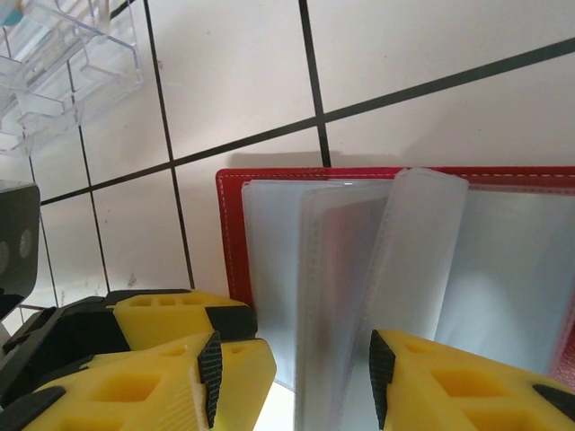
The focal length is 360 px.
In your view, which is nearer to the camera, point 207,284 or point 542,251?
point 542,251

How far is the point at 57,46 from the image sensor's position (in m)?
0.262

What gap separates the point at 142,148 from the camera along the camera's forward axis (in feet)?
0.721

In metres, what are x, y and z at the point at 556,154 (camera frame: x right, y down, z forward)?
(0.079, -0.019, 0.103)

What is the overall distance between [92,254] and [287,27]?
0.226 m

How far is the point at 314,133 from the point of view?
0.149 meters

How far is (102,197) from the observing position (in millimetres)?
255

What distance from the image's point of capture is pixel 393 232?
0.319 ft

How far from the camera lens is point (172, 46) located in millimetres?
192

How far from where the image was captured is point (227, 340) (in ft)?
0.551

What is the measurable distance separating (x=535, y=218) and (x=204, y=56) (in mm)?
161

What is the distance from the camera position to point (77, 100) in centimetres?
25.5

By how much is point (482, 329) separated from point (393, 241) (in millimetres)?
54

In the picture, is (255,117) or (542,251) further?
(255,117)

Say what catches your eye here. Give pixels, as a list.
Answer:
- dark credit card (346, 270)
- clear plastic stand (54, 63)

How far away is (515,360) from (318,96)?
0.119 m

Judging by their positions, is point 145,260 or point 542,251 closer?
point 542,251

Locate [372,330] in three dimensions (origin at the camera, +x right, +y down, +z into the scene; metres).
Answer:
(0.024, 0.032, 0.101)
